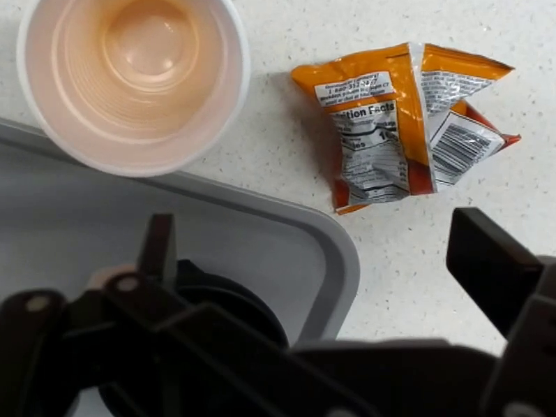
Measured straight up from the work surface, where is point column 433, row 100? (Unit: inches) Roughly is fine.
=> about 2 in
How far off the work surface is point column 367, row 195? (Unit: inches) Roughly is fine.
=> about 1 in
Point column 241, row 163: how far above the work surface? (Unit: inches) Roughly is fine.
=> about 0 in
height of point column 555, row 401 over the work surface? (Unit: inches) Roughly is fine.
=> about 11 in
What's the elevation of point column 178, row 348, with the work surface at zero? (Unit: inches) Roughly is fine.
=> about 10 in
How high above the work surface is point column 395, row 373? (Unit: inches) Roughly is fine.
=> about 10 in
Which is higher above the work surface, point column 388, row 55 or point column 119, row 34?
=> point column 388, row 55
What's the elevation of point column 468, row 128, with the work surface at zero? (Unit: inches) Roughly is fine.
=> about 2 in
